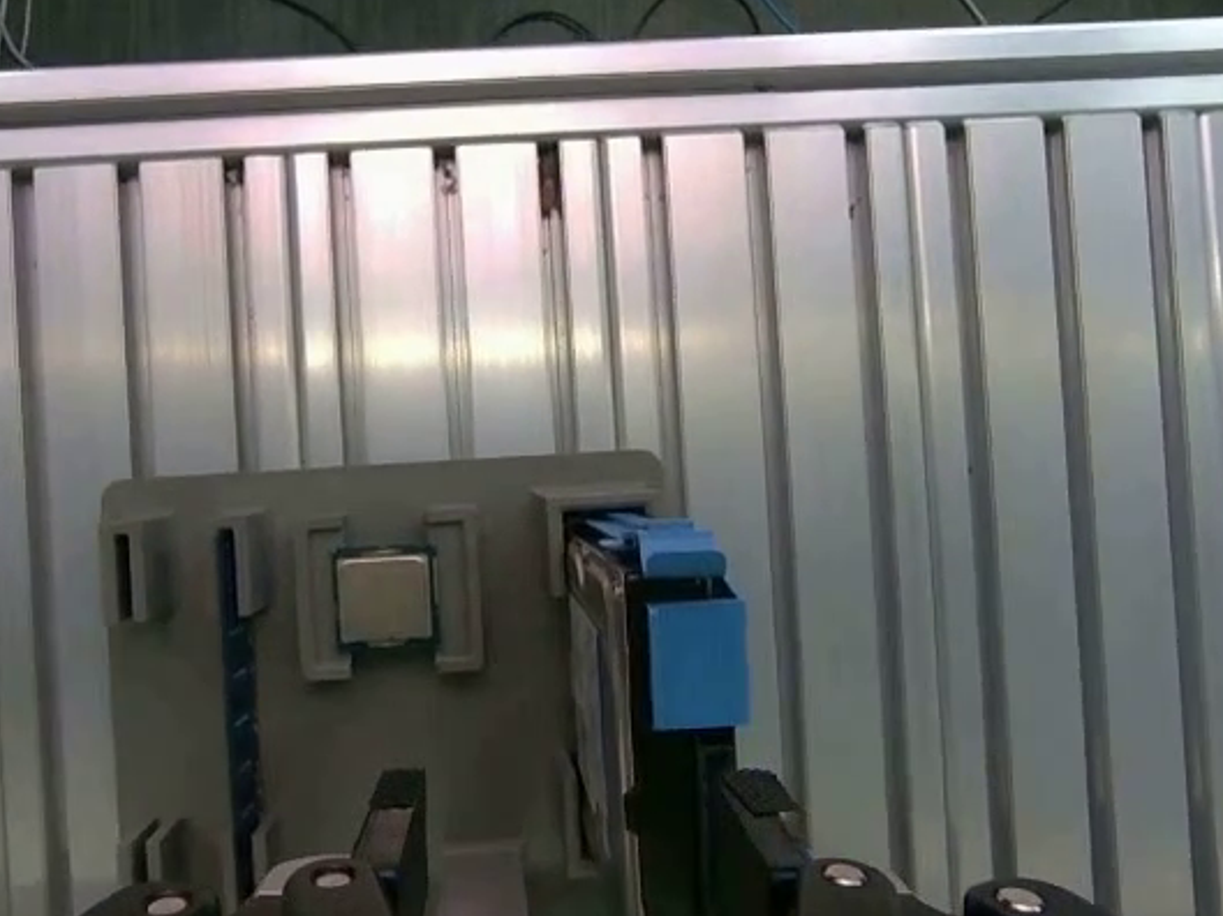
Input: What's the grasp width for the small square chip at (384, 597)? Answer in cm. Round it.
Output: 3 centimetres
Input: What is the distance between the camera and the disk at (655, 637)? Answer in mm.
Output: 187 millimetres
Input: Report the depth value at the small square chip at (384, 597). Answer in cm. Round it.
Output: 32 centimetres
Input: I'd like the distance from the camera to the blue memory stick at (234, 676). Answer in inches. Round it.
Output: 12 inches
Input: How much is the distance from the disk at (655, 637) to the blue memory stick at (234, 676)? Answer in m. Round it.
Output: 0.18 metres
